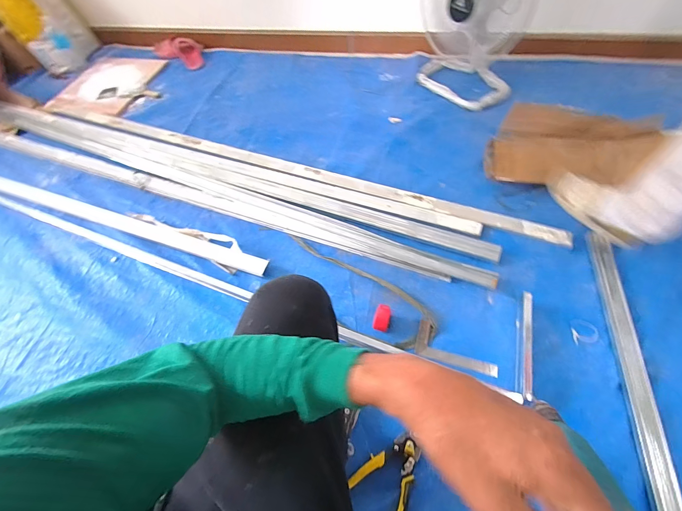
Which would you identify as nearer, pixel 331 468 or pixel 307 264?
pixel 331 468

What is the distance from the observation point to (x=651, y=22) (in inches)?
52.51

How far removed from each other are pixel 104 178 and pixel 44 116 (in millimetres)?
562

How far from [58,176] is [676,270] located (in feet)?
6.725

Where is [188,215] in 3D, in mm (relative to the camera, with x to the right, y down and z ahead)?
(-533, -141, 1089)

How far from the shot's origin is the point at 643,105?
4.019 ft

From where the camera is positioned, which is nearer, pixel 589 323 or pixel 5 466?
pixel 5 466

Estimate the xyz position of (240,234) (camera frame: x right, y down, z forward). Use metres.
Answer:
(-0.321, -0.067, 0.991)

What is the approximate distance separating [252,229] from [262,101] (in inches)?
29.01

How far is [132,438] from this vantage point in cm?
20.4

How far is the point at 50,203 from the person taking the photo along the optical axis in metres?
1.110

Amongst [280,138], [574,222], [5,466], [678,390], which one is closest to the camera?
[5,466]

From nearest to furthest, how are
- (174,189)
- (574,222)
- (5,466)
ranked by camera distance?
(5,466) < (574,222) < (174,189)

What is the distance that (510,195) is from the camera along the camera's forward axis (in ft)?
3.370

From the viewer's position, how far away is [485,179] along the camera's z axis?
1070 millimetres

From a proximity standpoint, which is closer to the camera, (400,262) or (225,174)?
(400,262)

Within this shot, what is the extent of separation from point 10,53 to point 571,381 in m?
2.642

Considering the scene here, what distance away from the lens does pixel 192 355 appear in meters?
0.292

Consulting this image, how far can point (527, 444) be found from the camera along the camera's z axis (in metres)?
0.195

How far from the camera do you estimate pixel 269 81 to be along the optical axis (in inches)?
58.46

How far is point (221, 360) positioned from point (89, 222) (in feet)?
3.579

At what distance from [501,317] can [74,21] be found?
225.7cm

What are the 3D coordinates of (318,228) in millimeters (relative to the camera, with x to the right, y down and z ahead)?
(-75, -91, 1024)
